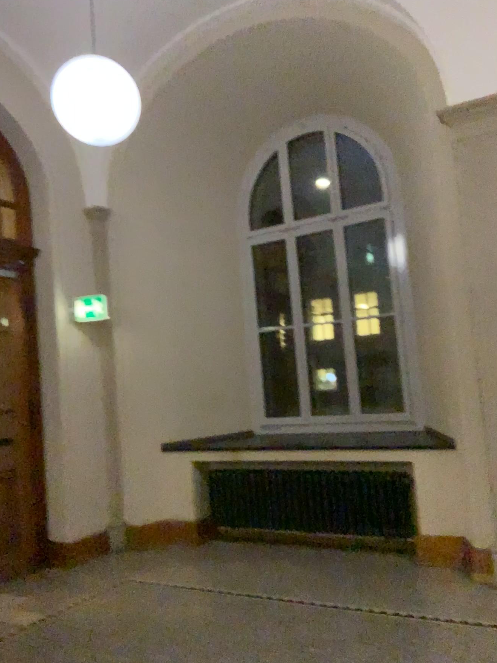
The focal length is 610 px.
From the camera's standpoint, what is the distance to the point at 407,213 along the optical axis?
473 cm

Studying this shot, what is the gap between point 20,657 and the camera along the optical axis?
11.4 feet

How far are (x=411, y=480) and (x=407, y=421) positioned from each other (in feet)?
1.55

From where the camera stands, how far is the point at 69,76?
3375mm

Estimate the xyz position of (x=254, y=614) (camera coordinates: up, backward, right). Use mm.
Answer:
(-1749, -3782, 36)

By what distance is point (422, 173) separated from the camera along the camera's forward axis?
451cm

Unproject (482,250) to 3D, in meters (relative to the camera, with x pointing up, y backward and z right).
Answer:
(0.54, -4.07, 1.56)

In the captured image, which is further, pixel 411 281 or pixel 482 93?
pixel 411 281

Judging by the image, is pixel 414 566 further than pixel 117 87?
Yes

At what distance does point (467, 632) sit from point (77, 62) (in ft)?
12.6

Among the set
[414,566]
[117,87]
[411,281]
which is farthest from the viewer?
[411,281]

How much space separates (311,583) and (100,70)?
11.6 ft

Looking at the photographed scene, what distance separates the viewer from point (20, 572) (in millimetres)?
4909

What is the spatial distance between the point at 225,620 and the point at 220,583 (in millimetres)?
621

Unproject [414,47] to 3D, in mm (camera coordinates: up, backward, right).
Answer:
(2026, -4347, 1182)

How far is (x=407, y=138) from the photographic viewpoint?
4547 mm

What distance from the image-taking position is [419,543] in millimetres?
4713

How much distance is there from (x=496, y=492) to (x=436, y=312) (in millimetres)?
1362

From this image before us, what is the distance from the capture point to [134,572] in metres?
4.75

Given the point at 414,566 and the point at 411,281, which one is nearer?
the point at 414,566

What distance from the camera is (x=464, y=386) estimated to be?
4.22 m

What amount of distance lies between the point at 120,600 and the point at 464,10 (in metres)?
4.64

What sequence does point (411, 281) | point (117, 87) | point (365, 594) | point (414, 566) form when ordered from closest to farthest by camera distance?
1. point (117, 87)
2. point (365, 594)
3. point (414, 566)
4. point (411, 281)
